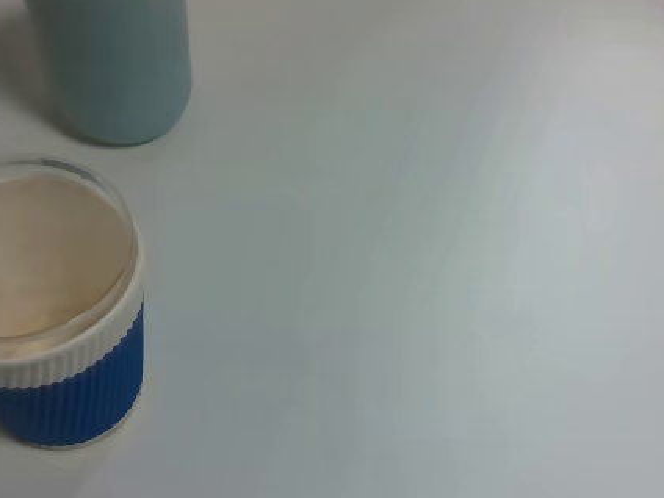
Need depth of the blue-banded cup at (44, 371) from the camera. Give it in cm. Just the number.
29.5
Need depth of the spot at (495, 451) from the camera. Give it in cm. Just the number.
37.3
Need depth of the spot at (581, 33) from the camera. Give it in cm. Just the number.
55.0
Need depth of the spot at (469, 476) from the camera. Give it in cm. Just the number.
36.5
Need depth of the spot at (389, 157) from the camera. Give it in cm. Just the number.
47.1
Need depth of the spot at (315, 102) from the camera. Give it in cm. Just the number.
49.1
